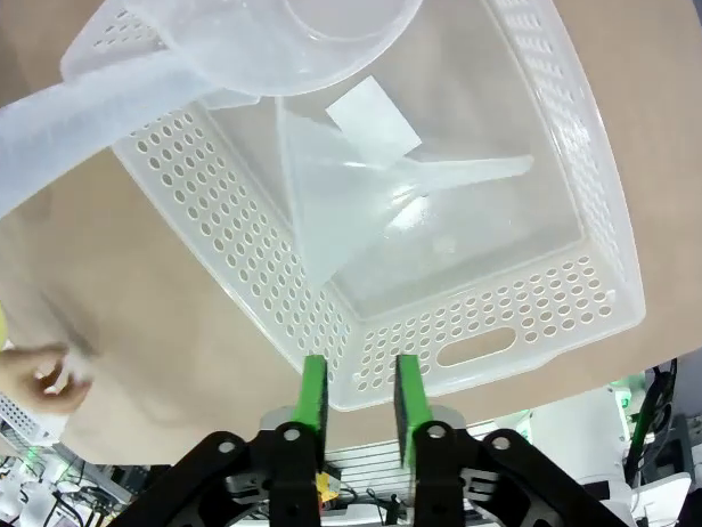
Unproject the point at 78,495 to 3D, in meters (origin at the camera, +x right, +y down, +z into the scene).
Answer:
(-1.379, 1.162, 1.509)

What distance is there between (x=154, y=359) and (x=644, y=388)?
660mm

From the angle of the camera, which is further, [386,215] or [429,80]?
[386,215]

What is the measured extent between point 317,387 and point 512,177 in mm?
183

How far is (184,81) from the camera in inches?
6.81

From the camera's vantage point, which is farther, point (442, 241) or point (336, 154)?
point (442, 241)

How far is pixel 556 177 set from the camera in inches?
9.15

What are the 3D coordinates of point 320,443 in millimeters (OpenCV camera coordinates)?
(-9, 50, 108)

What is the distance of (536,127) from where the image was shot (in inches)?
8.60

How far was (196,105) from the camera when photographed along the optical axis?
0.800 feet

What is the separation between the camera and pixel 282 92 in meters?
0.125

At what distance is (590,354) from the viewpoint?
30.6 cm

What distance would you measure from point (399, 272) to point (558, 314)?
0.116 meters

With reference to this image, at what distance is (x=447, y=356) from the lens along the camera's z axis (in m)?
0.333

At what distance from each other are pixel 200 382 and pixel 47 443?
0.441 metres

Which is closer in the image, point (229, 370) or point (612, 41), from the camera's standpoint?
point (612, 41)

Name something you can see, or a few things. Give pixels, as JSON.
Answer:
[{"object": "beaker", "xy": [325, 17]}, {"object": "clear funnel", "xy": [348, 188]}]

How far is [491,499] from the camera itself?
0.099 metres
